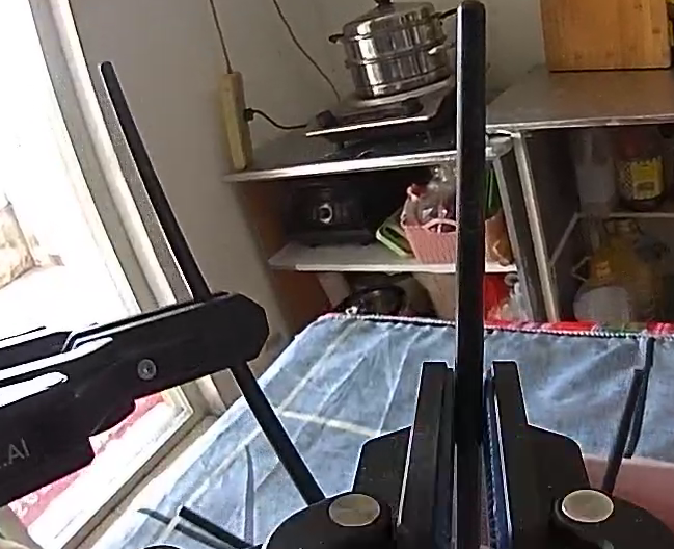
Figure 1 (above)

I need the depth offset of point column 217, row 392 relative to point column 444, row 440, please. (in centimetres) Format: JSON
{"value_cm": 150.6}
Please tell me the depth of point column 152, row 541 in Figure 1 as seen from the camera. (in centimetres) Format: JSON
{"value_cm": 48.7}
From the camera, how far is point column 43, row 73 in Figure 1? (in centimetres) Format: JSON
{"value_cm": 126.5}
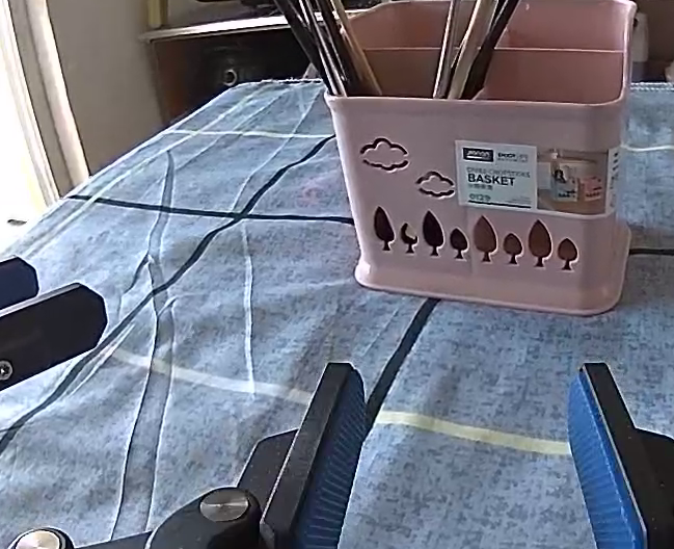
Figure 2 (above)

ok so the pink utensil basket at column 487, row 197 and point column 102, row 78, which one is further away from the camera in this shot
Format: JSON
{"value": "point column 102, row 78"}
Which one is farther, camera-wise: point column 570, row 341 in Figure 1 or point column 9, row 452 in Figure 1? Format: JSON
{"value": "point column 570, row 341 in Figure 1"}
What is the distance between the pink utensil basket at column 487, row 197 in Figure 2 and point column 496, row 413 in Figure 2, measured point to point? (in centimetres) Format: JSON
{"value_cm": 10.4}
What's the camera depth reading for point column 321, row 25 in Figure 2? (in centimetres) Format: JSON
{"value_cm": 31.0}
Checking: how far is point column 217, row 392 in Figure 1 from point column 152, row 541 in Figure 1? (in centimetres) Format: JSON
{"value_cm": 113.0}
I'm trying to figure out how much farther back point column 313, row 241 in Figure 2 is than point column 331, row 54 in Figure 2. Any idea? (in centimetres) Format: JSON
{"value_cm": 9.4}
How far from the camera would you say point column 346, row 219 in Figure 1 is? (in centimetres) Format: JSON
{"value_cm": 159.1}
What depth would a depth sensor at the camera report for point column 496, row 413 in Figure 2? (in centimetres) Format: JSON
{"value_cm": 25.7}
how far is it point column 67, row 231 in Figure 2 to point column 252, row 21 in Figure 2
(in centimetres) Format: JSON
{"value_cm": 102.7}
